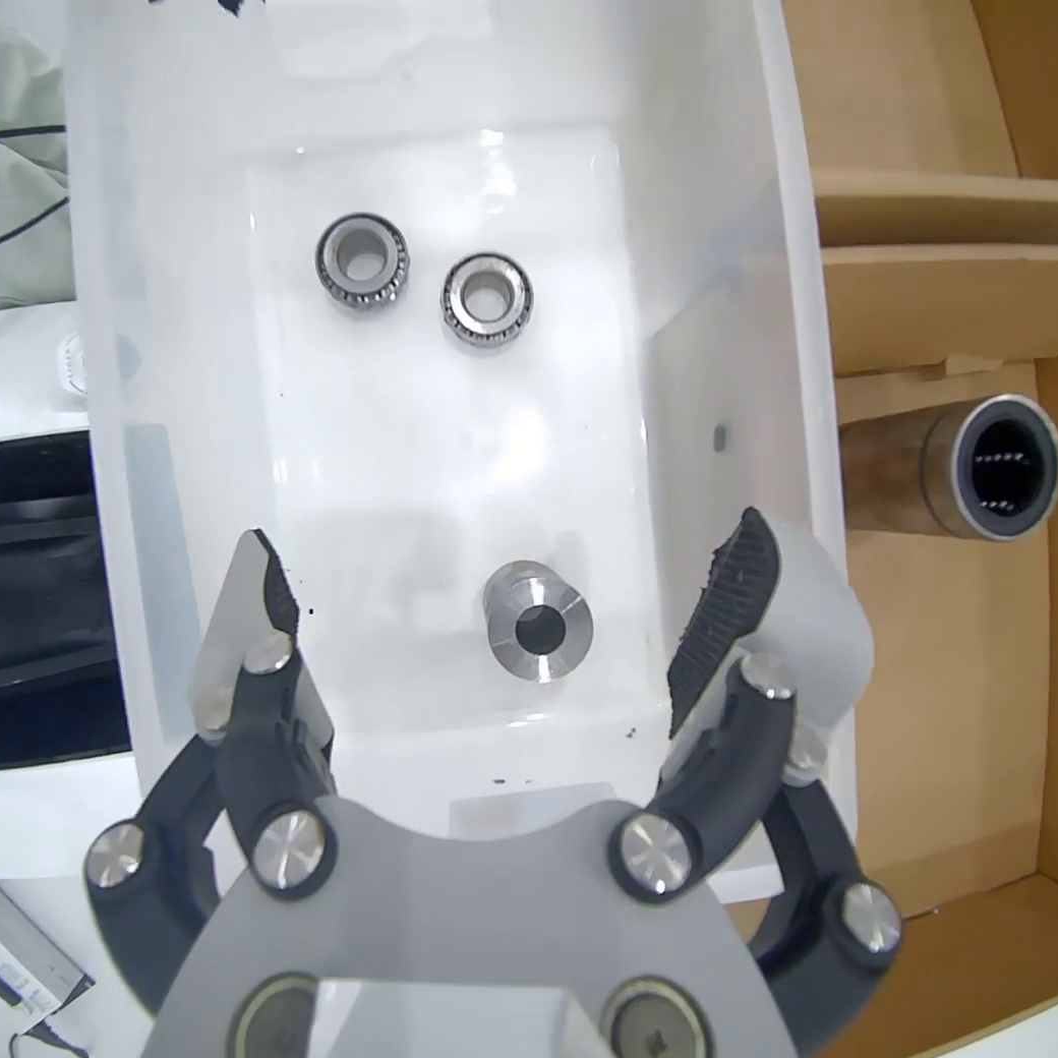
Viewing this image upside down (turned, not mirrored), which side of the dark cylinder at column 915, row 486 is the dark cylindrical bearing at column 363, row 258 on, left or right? Right
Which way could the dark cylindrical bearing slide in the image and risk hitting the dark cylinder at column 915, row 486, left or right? Right
